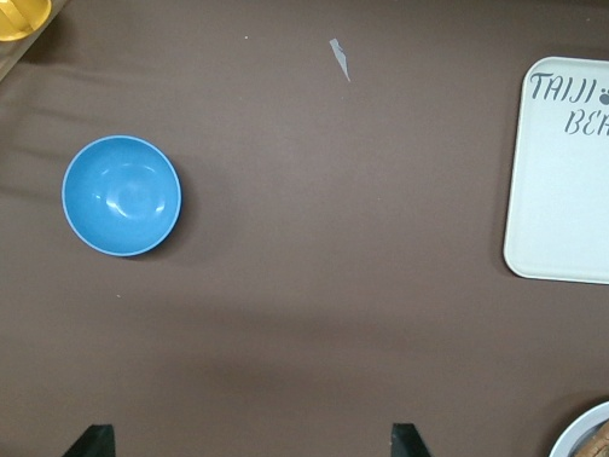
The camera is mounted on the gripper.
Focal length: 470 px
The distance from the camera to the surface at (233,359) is 573 mm.
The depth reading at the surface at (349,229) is 578 mm.
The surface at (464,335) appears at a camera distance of 584 mm.
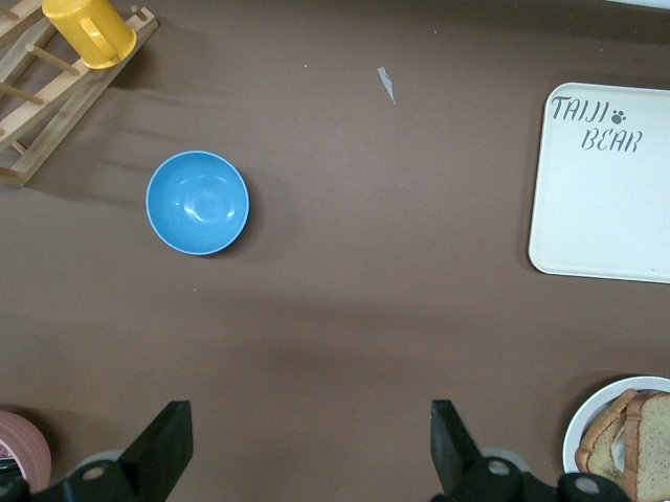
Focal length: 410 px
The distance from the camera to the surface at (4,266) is 580 mm.
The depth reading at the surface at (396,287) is 579 mm.
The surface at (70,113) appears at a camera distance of 547 mm.
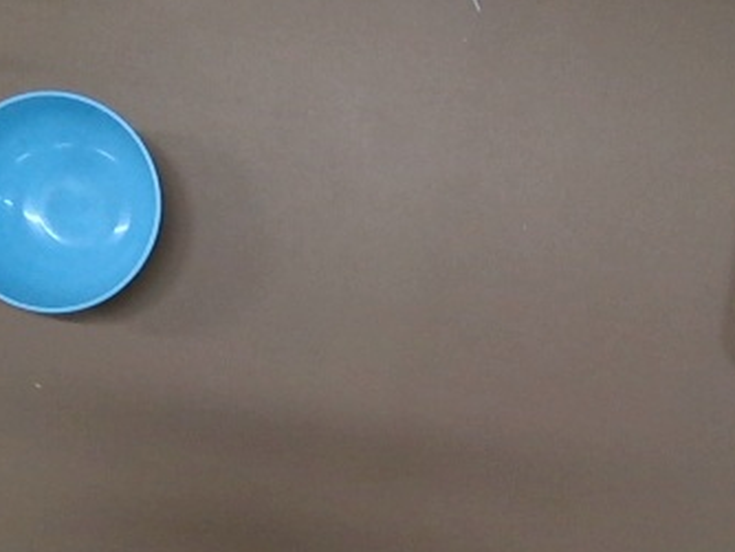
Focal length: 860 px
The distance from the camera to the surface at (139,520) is 568 mm.
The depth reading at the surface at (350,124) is 568 mm.
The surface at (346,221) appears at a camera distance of 569 mm.
